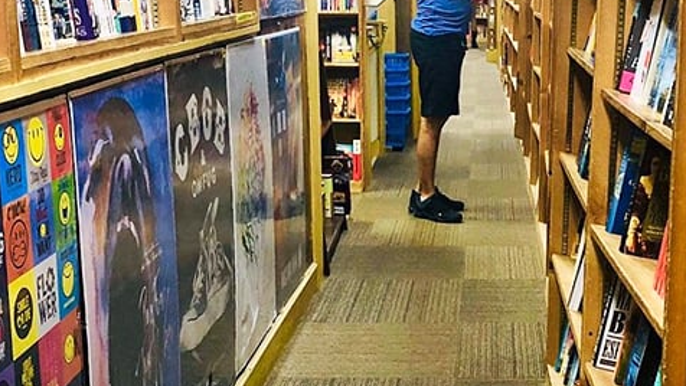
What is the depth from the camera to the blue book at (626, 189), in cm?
235.0
